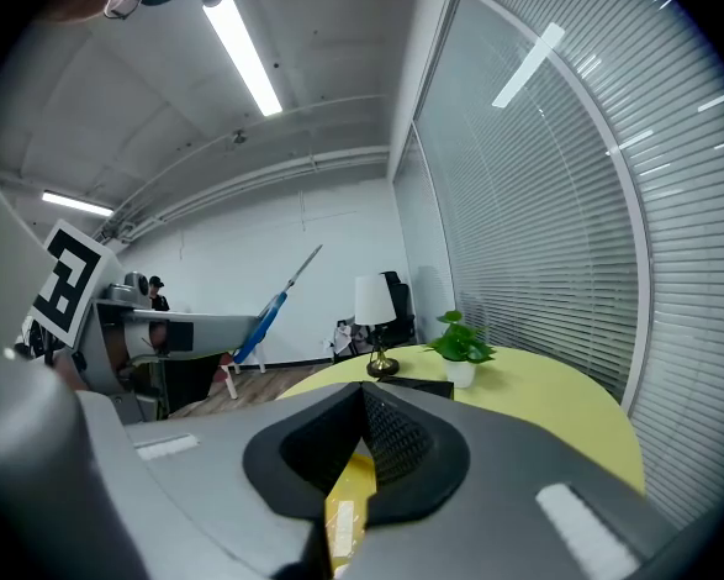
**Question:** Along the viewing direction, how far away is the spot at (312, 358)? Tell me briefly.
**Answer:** 2.639 metres or so.

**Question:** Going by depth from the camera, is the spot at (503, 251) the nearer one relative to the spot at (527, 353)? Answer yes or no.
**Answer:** no

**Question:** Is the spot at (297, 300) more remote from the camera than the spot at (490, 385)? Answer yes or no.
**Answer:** yes

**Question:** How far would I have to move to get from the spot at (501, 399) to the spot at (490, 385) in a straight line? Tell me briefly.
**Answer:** Roughly 0.073 metres.

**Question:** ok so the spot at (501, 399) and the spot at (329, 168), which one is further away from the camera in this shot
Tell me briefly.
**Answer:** The spot at (329, 168) is deeper.

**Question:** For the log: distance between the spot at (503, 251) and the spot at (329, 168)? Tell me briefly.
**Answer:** Best guess: 2.354 metres.

